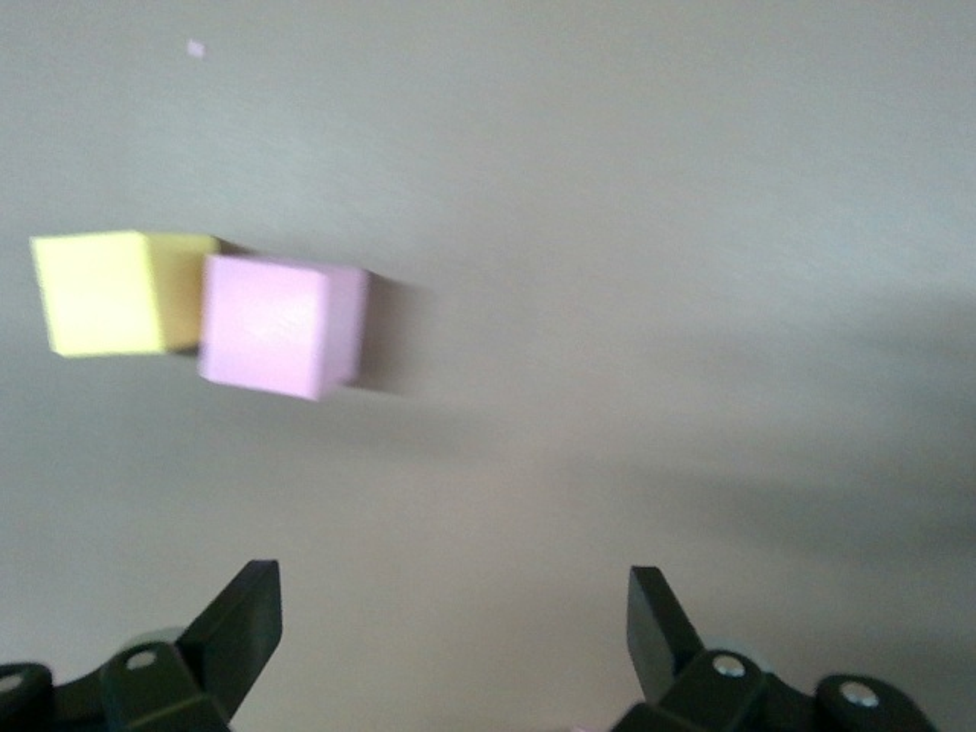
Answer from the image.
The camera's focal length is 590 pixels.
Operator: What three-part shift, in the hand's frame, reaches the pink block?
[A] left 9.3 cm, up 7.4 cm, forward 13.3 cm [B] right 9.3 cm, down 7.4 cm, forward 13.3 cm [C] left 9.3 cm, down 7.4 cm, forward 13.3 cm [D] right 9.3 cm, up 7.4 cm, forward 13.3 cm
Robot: [A]
